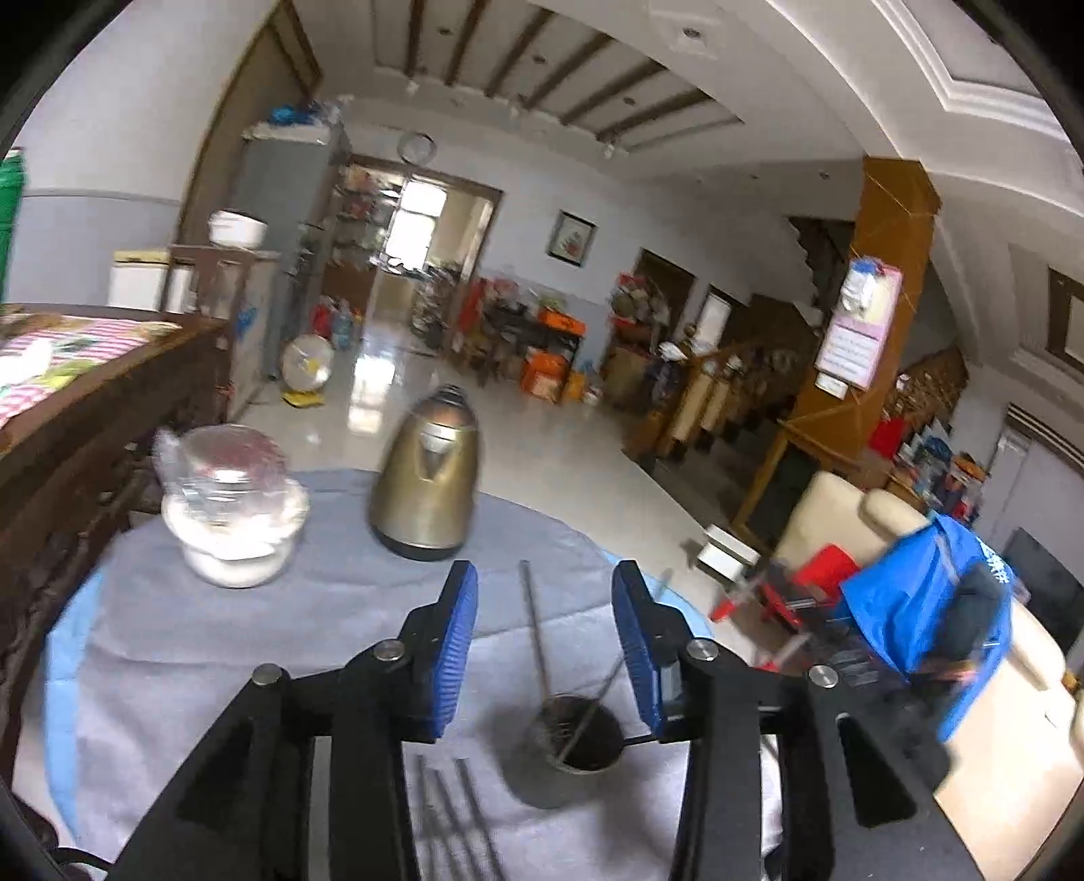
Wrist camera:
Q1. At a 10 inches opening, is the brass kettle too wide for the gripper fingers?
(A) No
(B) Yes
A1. (A) No

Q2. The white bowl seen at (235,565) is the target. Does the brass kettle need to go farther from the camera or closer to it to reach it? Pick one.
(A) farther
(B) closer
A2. (B) closer

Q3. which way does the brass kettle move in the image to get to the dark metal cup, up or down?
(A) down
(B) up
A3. (A) down

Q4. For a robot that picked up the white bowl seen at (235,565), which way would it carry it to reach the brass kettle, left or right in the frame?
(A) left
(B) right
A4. (B) right

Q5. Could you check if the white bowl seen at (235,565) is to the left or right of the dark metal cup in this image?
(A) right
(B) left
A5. (B) left

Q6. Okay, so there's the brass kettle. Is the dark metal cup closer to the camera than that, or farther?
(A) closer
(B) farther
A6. (A) closer

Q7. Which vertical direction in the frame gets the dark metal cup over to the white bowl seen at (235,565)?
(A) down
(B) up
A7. (B) up

